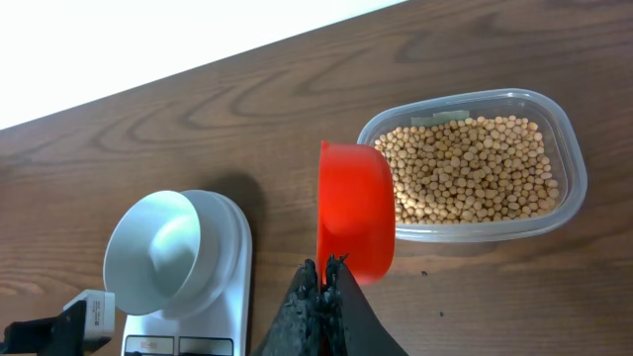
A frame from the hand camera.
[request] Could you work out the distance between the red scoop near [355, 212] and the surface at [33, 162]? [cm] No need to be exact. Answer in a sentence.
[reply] The distance from the red scoop near [355, 212] to the surface at [33, 162] is 74 cm.
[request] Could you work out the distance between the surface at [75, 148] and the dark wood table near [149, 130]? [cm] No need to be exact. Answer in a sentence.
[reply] The distance from the surface at [75, 148] to the dark wood table near [149, 130] is 18 cm.
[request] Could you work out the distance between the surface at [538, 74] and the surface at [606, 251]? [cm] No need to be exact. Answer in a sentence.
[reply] The distance from the surface at [538, 74] to the surface at [606, 251] is 18 cm.
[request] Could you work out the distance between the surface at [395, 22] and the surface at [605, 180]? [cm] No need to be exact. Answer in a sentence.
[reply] The distance from the surface at [395, 22] to the surface at [605, 180] is 29 cm.
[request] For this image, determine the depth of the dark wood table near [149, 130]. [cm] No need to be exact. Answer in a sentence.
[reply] The dark wood table near [149, 130] appears at a camera distance of 52 cm.
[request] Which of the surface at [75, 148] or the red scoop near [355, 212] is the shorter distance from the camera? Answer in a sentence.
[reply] Between the surface at [75, 148] and the red scoop near [355, 212], the one that comes first in depth is the red scoop near [355, 212].
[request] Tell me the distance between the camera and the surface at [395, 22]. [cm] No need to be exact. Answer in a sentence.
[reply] By my estimate, the surface at [395, 22] is 42 cm from the camera.
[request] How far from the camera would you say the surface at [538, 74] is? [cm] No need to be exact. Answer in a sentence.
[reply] The surface at [538, 74] sits 33 cm from the camera.
